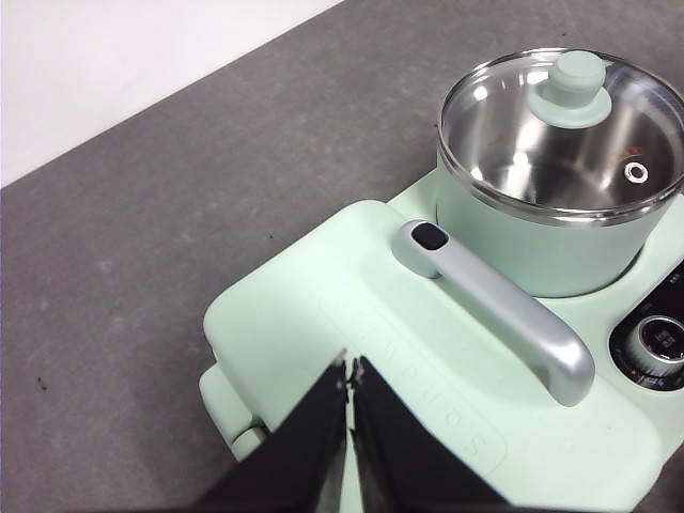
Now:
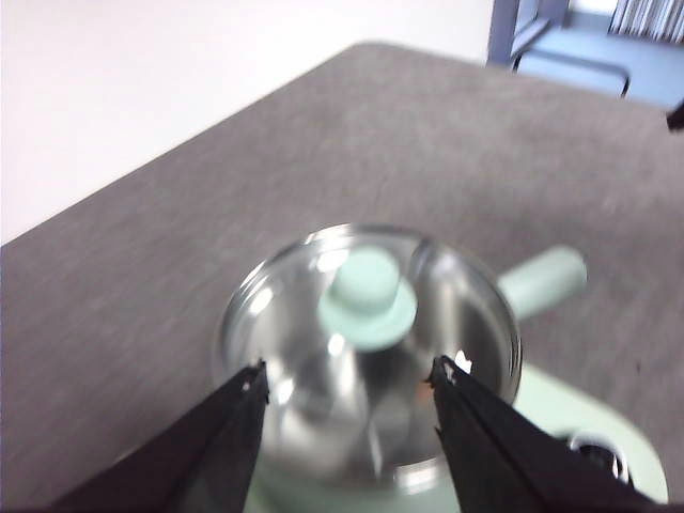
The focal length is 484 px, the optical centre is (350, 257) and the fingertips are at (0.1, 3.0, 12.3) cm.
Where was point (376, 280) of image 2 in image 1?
[589, 69]
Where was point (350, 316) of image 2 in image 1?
[553, 105]
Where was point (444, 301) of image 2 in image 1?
[622, 122]
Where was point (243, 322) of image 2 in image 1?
[455, 111]
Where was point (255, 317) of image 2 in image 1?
[463, 113]
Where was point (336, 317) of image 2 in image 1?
[540, 106]
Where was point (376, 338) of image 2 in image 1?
[573, 122]
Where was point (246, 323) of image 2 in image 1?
[456, 115]
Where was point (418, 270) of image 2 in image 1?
[608, 88]
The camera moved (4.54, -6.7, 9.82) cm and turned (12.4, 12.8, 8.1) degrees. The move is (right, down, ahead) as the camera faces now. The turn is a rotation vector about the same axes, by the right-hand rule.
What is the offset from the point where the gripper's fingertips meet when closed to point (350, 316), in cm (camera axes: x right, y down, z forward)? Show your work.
Same point in image 1: (553, 105)
Lens distortion: small
With the camera's turn undone = (553, 105) rotated by (-12.4, -12.8, -8.1) degrees = (415, 203)
Shift in y = 203 − 316 = -113 px
Pixels from centre = 203 − 257 = -54 px
Depth = (focal length × move down − pixels from centre × move ahead) ÷ shift = (484 × (-6.7) − (-54) × 9.82) ÷ (-113) = (-3242.8 − (-530.28)) ÷ (-113) = -2712.52 ÷ (-113) = 24.0 cm
Right of the camera = (x − centre x) × depth ÷ focal length = (350 − 350) × 24.0 ÷ 484 = 0.0 cm
Down from the camera = (y − centre y) × depth ÷ focal length = (316 − 257) × 24.0 ÷ 484 = 2.9 cm
From the fingertips = (right, down, depth) − fingertips = (0.0, 2.9, 24.0) − (0.1, 3.0, 12.3) = (-0.1, -0.1, 11.7) cm
If I closed now, would that point be between the fingertips? no
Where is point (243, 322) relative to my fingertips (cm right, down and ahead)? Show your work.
Same point in image 1: (455, 111)
Lens distortion: small
With the camera's turn undone = (455, 111) rotated by (-12.4, -12.8, -8.1) degrees = (330, 217)
Shift in y = 217 − 322 = -105 px
Pixels from centre = 217 − 257 = -40 px
Depth = (focal length × move down − pixels from centre × move ahead) ÷ shift = (484 × (-6.7) − (-40) × 9.82) ÷ (-105) = (-3242.8 − (-392.8)) ÷ (-105) = -2850 ÷ (-105) = 27.1 cm
Right of the camera = (x − centre x) × depth ÷ focal length = (243 − 350) × 27.1 ÷ 484 = -6.0 cm
Down from the camera = (y − centre y) × depth ÷ focal length = (322 − 257) × 27.1 ÷ 484 = 3.6 cm
From the fingertips = (right, down, depth) − fingertips = (-6.0, 3.6, 27.1) − (0.1, 3.0, 12.3) = (-6.1, 0.6, 14.8) cm
If I closed now, would that point be between the fingertips? no
